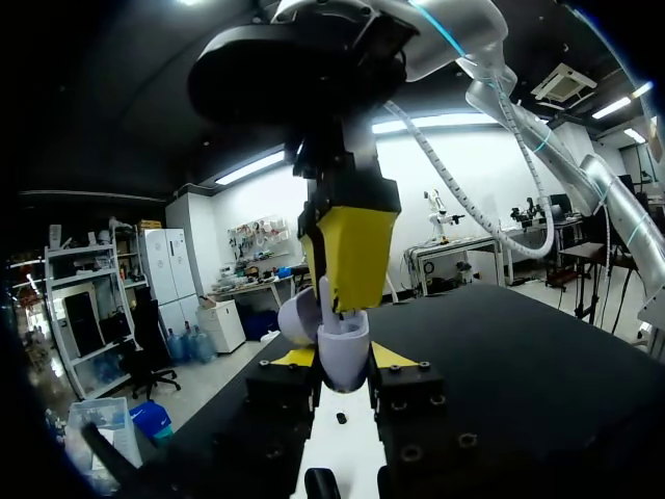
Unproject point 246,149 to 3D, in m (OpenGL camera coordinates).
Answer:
(-1.564, 1.742, -2.820)

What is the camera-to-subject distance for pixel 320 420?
223 mm

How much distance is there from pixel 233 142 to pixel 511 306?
151.69 inches

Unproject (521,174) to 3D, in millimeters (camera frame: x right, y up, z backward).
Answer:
(2849, 1440, -2554)

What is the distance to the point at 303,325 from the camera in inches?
3.92

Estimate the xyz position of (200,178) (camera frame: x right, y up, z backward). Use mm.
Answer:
(-2523, 1424, -2930)

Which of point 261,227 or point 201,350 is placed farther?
point 261,227

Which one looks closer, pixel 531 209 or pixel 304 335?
pixel 304 335

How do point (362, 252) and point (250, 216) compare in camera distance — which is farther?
point (250, 216)

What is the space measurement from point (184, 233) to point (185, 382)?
241.0 centimetres

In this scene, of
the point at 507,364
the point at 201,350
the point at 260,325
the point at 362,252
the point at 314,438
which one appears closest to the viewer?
the point at 362,252

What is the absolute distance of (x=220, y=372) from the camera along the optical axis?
5.930 feet

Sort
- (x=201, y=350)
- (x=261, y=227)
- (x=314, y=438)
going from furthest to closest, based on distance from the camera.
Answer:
(x=261, y=227)
(x=201, y=350)
(x=314, y=438)

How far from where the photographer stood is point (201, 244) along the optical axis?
120.11 inches

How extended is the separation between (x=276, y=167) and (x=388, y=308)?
336.8 centimetres

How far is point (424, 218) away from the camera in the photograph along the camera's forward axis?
9.589 feet

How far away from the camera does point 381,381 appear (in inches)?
2.72

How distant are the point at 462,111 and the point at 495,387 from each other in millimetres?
3490

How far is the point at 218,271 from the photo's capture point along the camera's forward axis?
3.345 m

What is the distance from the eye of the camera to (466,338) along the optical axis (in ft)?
1.136

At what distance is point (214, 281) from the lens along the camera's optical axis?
10.474 feet

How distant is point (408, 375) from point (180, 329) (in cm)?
343.7

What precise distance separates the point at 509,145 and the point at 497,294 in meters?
3.735
